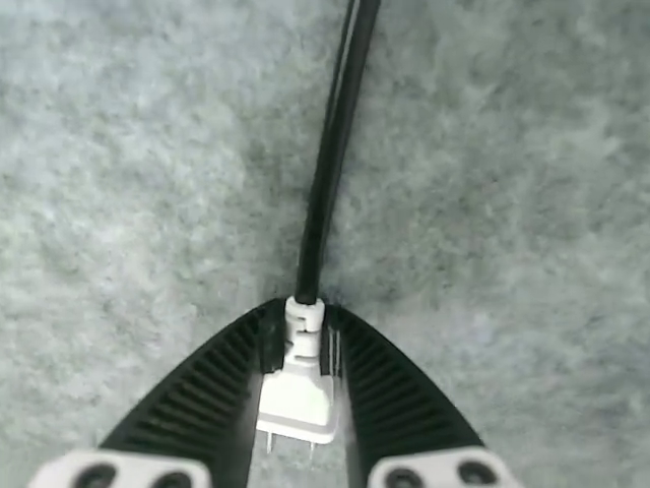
Q1. need distance the evenly lit white two-prong plug at (297, 398) to pixel (206, 256)
A rough figure will do. Reply in plain English.
A1. About 0.05 m.

Q2. whether the evenly lit white two-prong plug at (297, 398) is farther from the viewer than pixel (68, 53)
A2. yes

Q3. How far is pixel (161, 25) away from pixel (543, 443)? A rough figure will do. Reply in plain English.
A3. About 0.16 m.

Q4. the depth at pixel (200, 207)? A rough figure will do. Reply in plain English.
A4. 0.11 m, roughly.

Q5. How far apart, point to point, are pixel (67, 173) and pixel (483, 158)? A rough figure will do. Reply in plain English.
A5. It comes to 0.09 m.

Q6. Please identify which of pixel (206, 256) and pixel (543, 443) is nearest the camera. Reply in plain English.
A6. I'd say pixel (206, 256).

Q7. Calculate the distance from pixel (68, 53) to pixel (200, 207). A rough figure will do. Reply in plain English.
A7. Roughly 0.04 m in a straight line.

